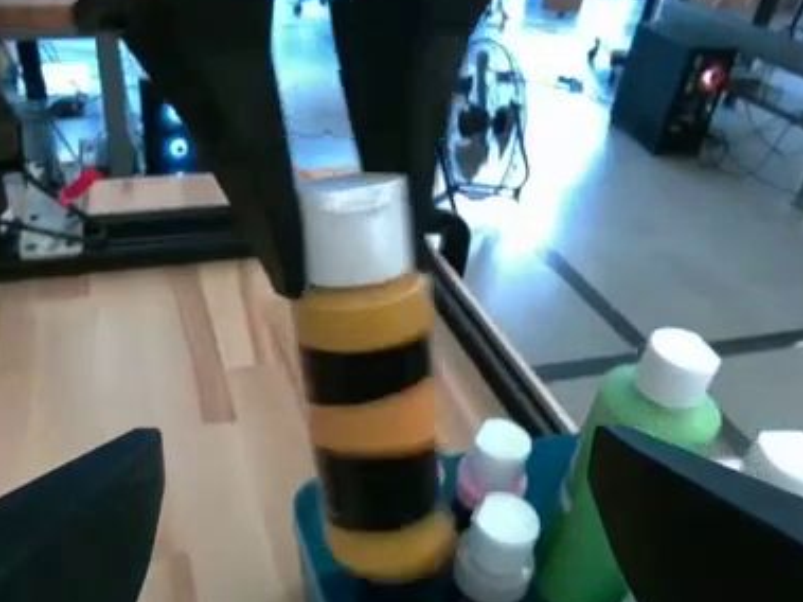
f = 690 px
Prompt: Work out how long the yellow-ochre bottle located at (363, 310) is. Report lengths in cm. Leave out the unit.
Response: 10.1

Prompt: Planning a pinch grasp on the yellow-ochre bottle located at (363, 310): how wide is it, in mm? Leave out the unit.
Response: 29

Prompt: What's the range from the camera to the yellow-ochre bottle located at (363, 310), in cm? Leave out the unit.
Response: 14.9

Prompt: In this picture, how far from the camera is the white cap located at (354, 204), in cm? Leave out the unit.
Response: 14.5

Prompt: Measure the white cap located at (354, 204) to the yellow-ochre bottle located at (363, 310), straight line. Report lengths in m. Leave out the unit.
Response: 0.023

